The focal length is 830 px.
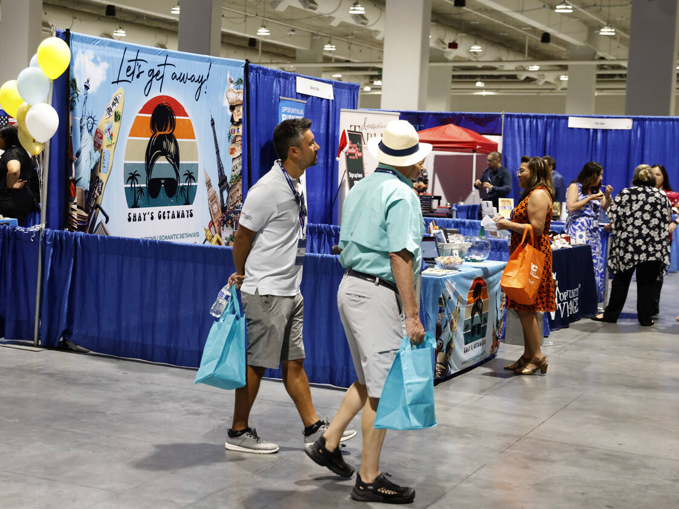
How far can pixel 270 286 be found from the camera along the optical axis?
3.49 meters

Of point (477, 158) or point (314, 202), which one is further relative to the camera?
point (477, 158)

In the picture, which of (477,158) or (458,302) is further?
(477,158)

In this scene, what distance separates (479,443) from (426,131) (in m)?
9.23

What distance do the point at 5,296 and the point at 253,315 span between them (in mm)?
2941

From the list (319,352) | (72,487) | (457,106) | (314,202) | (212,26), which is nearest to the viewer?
(72,487)

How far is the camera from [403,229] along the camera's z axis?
2961mm

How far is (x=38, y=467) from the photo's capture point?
3353 millimetres

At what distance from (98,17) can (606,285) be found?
52.5 feet

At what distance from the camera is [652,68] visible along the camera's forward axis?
13.4 metres

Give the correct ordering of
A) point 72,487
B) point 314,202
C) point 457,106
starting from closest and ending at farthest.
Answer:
point 72,487 → point 314,202 → point 457,106

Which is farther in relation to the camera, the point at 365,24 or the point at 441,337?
the point at 365,24

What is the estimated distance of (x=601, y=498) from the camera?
3293 millimetres

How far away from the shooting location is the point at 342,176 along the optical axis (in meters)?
9.08

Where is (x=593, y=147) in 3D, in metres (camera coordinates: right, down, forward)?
(3.94, -1.66, 12.82)

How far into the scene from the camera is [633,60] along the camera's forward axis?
44.5 feet

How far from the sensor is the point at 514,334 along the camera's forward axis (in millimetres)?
5756

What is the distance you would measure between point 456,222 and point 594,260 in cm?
151

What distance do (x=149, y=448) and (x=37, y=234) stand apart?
8.11ft

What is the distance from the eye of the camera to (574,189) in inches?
312

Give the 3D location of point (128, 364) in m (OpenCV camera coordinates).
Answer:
(-1.34, 0.70, 5.28)

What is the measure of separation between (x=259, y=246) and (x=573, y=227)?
535 centimetres

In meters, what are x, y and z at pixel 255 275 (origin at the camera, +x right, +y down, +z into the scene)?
(-0.35, 0.09, 3.51)
